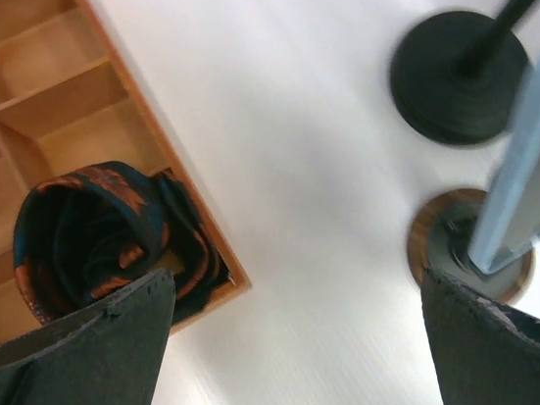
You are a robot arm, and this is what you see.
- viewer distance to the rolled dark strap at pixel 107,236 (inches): 8.3
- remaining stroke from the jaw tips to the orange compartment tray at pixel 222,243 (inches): 2.8
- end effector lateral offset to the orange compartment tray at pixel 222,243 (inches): left 1.7
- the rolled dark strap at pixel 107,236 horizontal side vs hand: left
